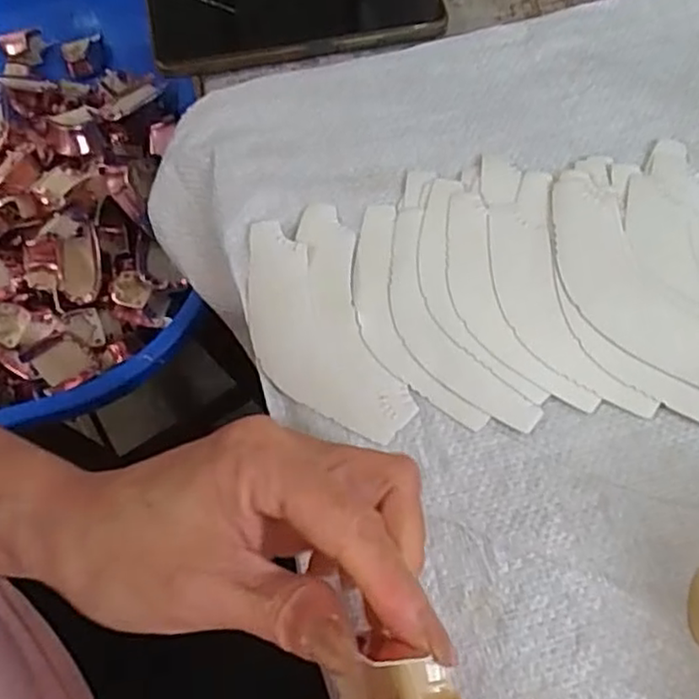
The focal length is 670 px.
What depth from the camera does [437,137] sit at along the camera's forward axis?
34.4 cm

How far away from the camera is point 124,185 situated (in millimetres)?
468

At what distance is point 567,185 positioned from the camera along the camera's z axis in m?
0.324

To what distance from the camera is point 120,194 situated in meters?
0.473

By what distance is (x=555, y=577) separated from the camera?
259 mm

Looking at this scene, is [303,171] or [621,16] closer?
[303,171]

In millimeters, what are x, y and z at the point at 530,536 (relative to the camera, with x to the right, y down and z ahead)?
(72, 74, 264)

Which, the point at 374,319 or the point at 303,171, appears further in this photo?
the point at 303,171

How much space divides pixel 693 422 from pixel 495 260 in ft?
0.363

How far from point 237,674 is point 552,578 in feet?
0.700

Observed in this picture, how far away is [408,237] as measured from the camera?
0.321 metres

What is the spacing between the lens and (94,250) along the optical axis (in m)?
0.487

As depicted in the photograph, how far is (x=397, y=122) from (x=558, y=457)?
0.189 meters

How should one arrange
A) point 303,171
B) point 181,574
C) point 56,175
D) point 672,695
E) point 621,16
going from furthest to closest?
point 56,175 > point 621,16 > point 303,171 > point 672,695 > point 181,574

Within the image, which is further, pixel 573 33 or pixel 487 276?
pixel 573 33

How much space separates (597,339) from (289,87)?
210 millimetres

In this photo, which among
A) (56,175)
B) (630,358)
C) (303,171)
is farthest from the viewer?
(56,175)

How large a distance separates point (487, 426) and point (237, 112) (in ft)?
0.687

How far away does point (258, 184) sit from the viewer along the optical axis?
33.8cm

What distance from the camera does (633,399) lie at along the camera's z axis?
0.284m

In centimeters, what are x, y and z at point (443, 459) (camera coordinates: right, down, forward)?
(4.0, 4.6, 28.0)

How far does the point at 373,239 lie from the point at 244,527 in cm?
16.7

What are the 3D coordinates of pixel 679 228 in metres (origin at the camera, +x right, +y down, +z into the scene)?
(0.158, -0.058, 0.311)
